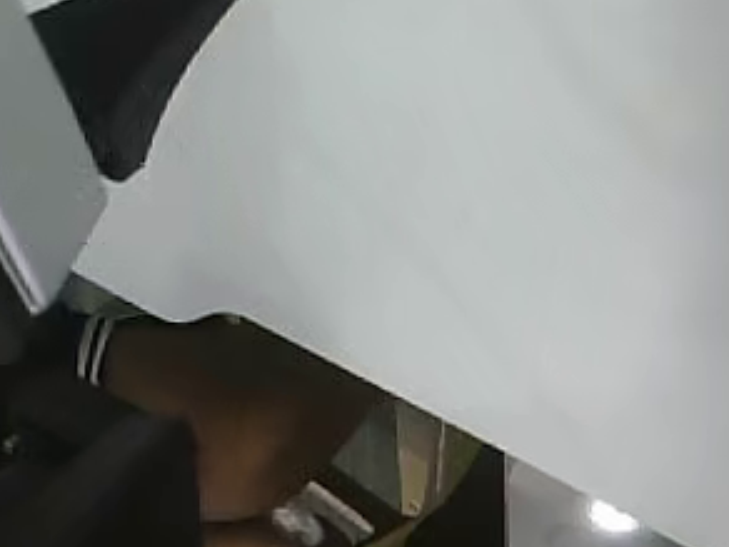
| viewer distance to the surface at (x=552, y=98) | 14.5 inches. |
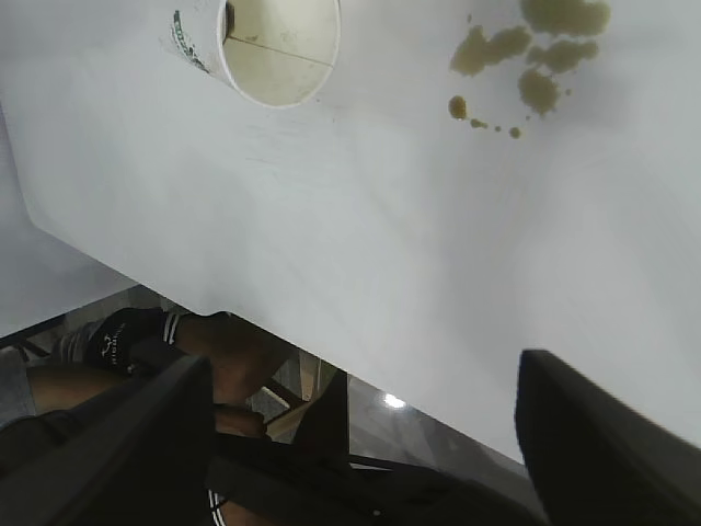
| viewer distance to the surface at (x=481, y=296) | 13.4 inches. |
